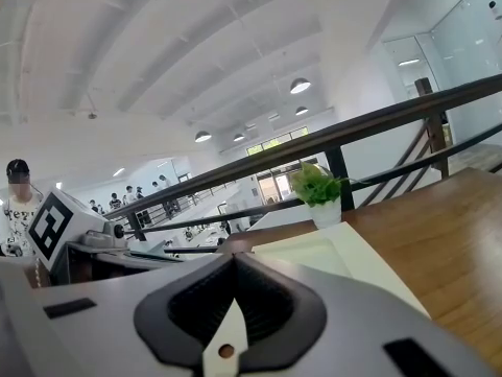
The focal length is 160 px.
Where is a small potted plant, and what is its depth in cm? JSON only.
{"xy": [319, 194], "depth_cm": 38.9}
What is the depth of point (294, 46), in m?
3.15
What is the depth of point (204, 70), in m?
3.44
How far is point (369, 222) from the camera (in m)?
0.35
